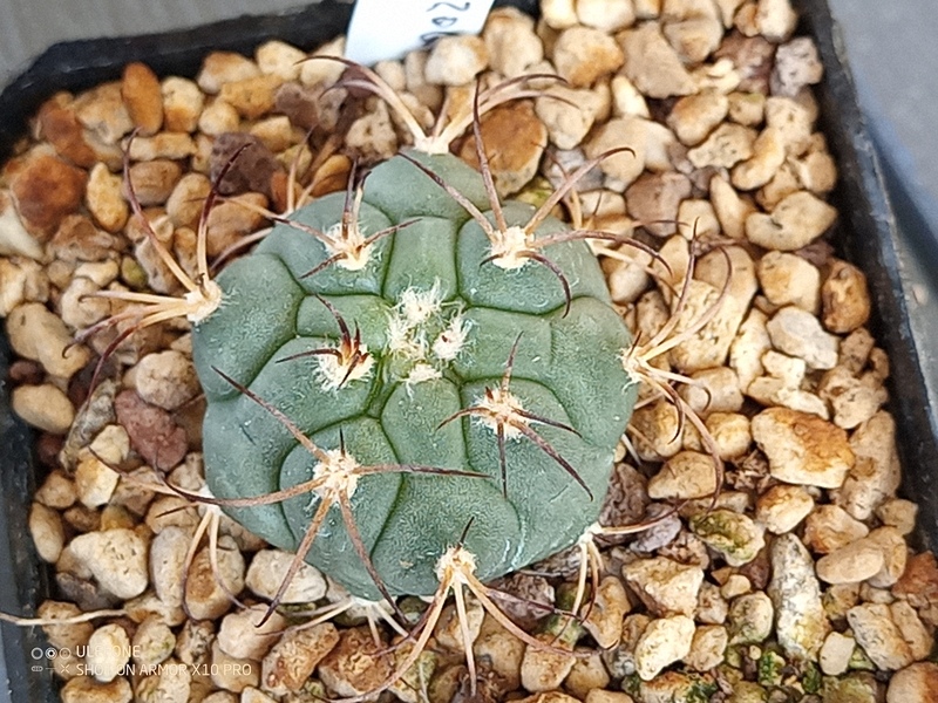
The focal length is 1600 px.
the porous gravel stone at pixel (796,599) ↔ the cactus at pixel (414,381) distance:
5.4 cm.
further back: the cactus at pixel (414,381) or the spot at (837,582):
The spot at (837,582).
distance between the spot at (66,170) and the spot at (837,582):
9.7 cm.
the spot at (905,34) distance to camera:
21.6 cm.
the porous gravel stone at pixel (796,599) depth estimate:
17.0 cm.
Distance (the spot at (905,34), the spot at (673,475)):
8.0 cm.
